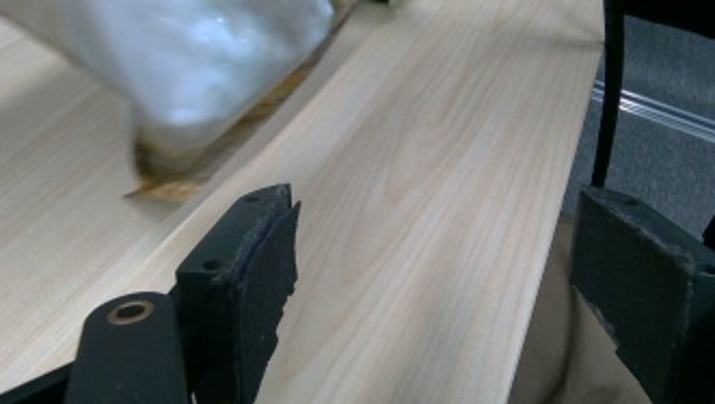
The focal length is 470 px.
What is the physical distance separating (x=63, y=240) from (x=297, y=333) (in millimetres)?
99

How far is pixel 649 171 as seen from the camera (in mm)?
1044

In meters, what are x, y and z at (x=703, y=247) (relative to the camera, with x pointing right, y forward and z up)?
(0.056, 0.072, -0.007)

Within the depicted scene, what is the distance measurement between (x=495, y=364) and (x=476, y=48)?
188 millimetres

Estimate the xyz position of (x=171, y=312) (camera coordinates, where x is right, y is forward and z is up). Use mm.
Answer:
(-26, 68, -15)

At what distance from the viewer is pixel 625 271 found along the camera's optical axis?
0.083m

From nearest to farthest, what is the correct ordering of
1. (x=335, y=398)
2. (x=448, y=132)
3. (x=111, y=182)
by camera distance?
(x=335, y=398), (x=111, y=182), (x=448, y=132)

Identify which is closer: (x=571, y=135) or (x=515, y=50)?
(x=571, y=135)

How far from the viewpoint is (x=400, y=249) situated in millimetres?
189

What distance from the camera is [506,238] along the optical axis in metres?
0.194

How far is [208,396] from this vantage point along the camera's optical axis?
73 mm

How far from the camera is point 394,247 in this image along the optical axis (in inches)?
7.49

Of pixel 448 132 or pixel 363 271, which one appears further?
pixel 448 132

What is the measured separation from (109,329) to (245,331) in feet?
0.060

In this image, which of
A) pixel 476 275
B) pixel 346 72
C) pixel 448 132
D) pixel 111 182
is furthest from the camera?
pixel 346 72

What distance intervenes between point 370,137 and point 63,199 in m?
0.132

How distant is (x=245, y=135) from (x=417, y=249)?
99 millimetres

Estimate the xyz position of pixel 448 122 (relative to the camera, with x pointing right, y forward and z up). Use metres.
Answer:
(0.047, 0.235, 0.041)

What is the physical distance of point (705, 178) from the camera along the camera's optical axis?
1.036 meters

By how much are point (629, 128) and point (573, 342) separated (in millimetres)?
1055

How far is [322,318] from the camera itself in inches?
6.76

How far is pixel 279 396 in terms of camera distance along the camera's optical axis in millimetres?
156
